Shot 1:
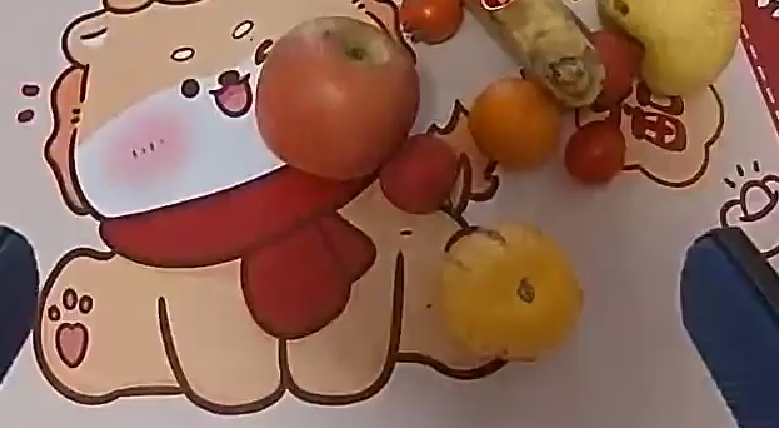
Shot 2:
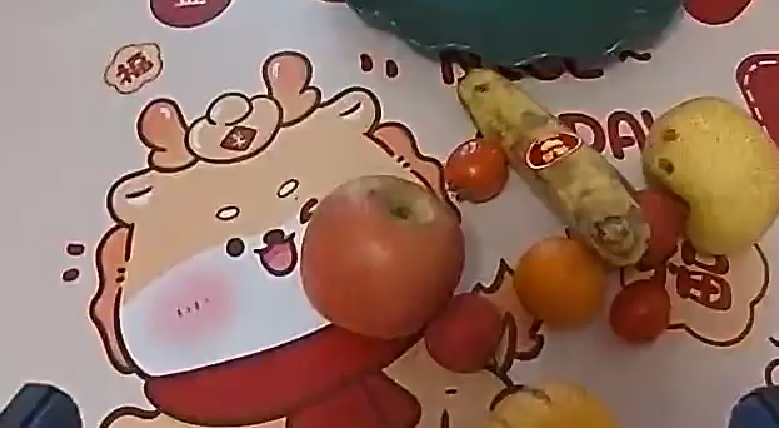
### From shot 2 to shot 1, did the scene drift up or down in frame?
Up

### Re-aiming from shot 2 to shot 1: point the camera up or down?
Down

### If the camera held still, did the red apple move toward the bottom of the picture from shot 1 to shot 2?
Yes

